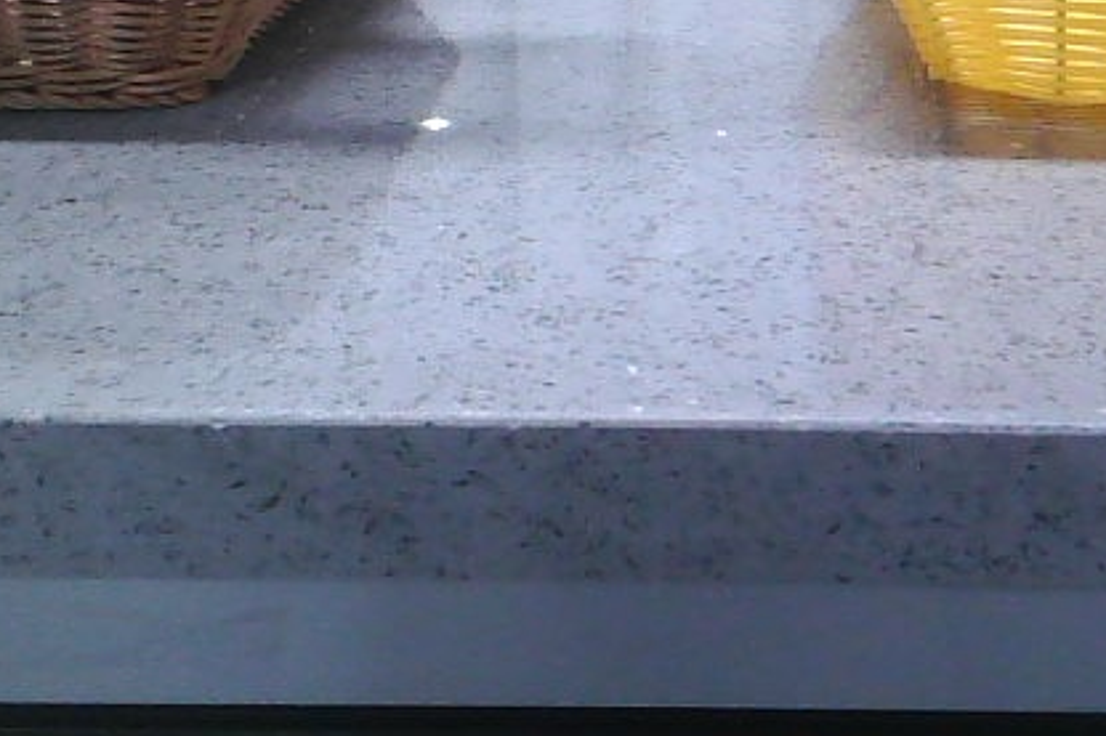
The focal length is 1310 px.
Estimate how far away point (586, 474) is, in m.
0.26
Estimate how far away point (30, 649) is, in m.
0.30
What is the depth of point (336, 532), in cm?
26.1
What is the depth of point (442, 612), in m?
0.29
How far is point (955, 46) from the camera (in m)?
0.36
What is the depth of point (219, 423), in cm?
25.3
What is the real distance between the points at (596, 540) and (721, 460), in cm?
3.1
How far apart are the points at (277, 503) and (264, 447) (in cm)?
1.3
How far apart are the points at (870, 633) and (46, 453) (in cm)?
17.8
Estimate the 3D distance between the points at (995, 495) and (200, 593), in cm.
17.5
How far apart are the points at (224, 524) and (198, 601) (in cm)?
4.3
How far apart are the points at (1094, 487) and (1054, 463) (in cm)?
1.0
